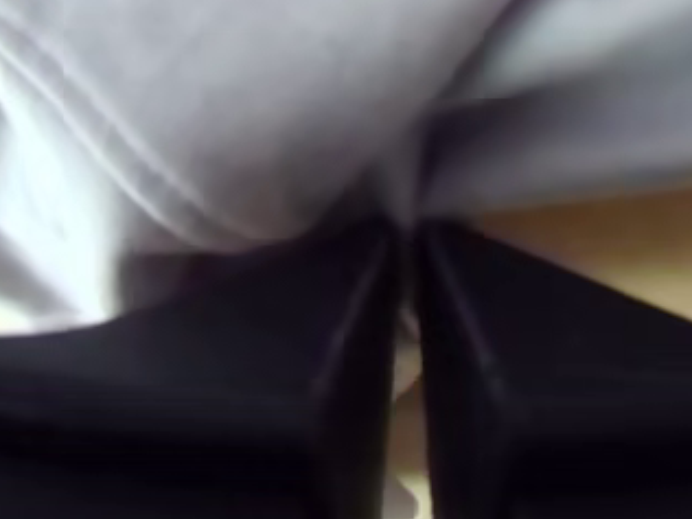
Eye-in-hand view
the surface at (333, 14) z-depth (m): 0.095
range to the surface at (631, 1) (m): 0.076
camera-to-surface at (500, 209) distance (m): 0.103
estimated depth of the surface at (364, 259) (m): 0.085
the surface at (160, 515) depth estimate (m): 0.042
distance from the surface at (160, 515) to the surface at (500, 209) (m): 0.072
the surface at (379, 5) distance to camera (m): 0.091
